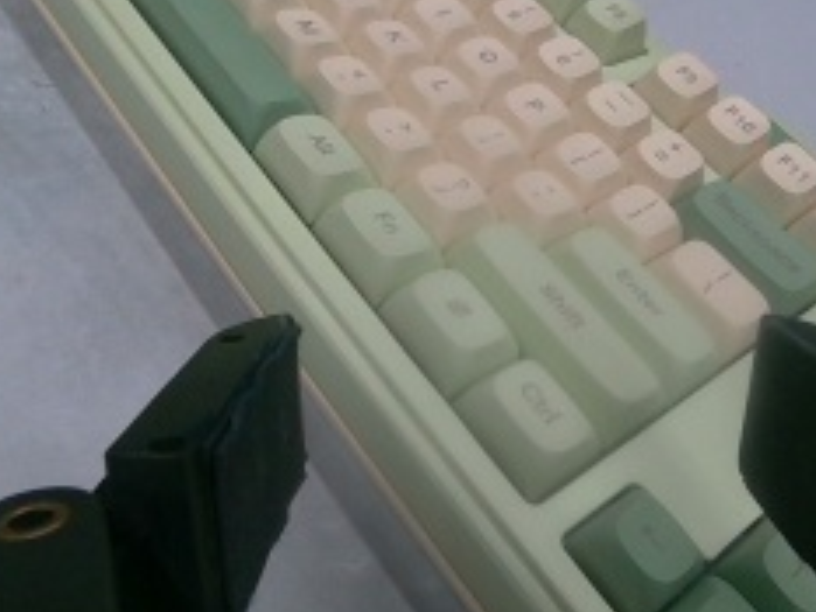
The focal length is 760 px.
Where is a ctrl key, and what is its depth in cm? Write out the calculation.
Position in the image: (520, 410)
Edge pixels: (490, 376), (568, 475)
Span in the image = √((568 - 490)² + (475 - 376)²) = 126 px
Physical span ≈ 2.2 cm
Depth = focal length · physical span / span in the image = 760 · 2.2 / 126 = 13.3 cm
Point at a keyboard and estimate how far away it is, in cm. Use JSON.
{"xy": [478, 180], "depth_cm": 16.8}
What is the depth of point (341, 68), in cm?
17.2
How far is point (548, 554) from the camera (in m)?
0.125
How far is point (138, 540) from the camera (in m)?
0.069
